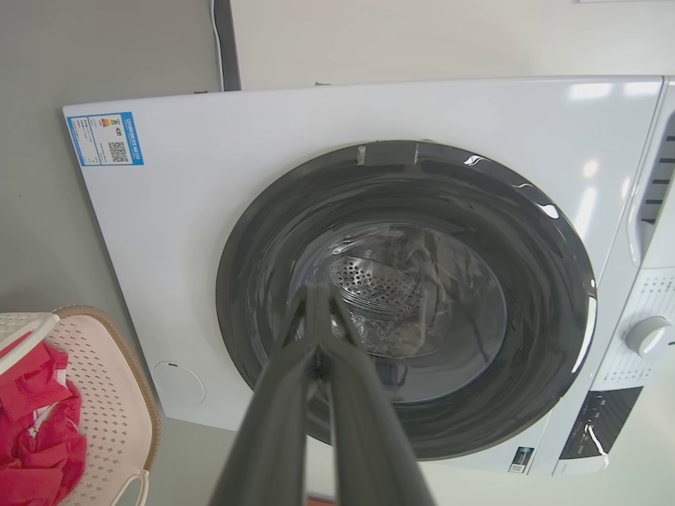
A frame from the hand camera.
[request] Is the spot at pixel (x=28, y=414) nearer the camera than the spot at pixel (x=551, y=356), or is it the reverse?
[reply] the spot at pixel (x=28, y=414)
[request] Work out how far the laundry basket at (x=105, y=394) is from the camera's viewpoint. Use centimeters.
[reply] ~48.3 cm
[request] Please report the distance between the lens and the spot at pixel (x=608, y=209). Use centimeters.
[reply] ~41.1 cm
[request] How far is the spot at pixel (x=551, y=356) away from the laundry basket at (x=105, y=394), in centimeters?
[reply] ~65.0 cm
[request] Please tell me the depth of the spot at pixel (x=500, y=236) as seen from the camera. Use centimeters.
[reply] ~42.5 cm
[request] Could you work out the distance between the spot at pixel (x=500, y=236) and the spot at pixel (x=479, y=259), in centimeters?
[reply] ~4.8 cm
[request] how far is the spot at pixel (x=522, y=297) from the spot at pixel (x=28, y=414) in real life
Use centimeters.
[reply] ~64.0 cm
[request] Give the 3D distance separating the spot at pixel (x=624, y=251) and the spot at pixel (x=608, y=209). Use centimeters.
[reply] ~6.8 cm
